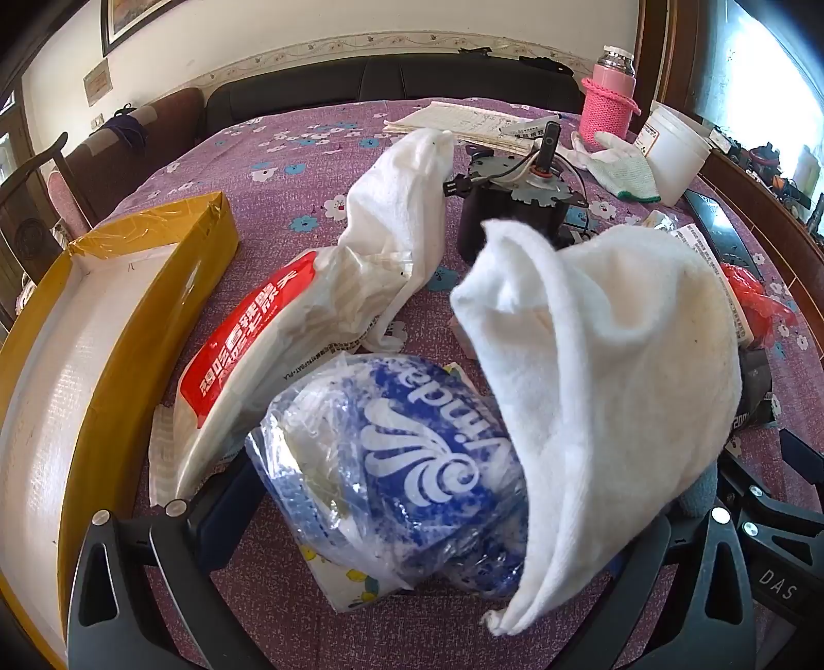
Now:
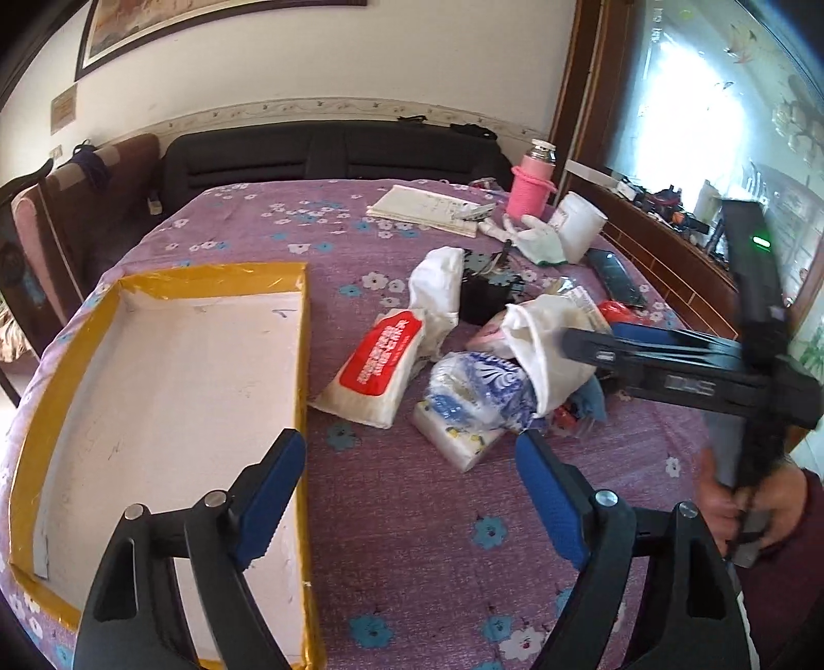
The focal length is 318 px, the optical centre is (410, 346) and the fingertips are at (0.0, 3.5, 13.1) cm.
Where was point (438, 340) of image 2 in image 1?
[368, 310]
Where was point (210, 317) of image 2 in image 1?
[133, 275]
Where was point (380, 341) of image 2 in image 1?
[247, 315]
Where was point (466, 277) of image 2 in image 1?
[460, 183]
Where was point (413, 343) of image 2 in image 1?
[277, 321]
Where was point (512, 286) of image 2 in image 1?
[564, 212]
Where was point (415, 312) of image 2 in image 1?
[322, 255]
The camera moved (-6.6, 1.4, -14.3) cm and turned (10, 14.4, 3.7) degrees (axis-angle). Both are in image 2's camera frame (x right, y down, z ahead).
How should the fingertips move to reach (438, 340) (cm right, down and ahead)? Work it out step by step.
Same point in image 1: (368, 310)
Lens distortion: small
Corrected for the turn = (368, 310) rotated by (-10, -14.4, -3.7) degrees = (282, 371)
Shift in x = 282 - 438 = -156 px
Pixels from centre = 282 - 410 = -128 px
Depth = (focal length × move right - pixels from centre × move ahead) / shift = (318 × (-6.6) - (-128) × (-14.3)) / (-156) = (-2098.8 - 1830.4) / (-156) = -3929.2 / (-156) = 25.2 cm
Right of the camera = (x - centre x) × depth / focal length = (438 - 410) × 25.2 / 318 = 2.2 cm
Down from the camera = (y - centre y) × depth / focal length = (340 - 346) × 25.2 / 318 = -0.5 cm
Offset = (right, down, depth) - fingertips = (2.2, -0.5, 25.2) - (0.0, 3.5, 13.1) = (2.2, -4.0, 12.1) cm
Is that point where the fingertips would close? no
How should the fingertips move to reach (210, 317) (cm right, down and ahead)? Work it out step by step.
Same point in image 1: (133, 275)
Lens distortion: too large to triangulate
Depth by eye ≈ 26.5 cm
Right of the camera ≈ -19.5 cm
Down from the camera ≈ -2.8 cm
Offset = (right, down, depth) - fingertips = (-19.5, -2.8, 26.5) - (0.0, 3.5, 13.1) = (-19.5, -6.3, 13.4) cm
Is that point where the fingertips would close? no
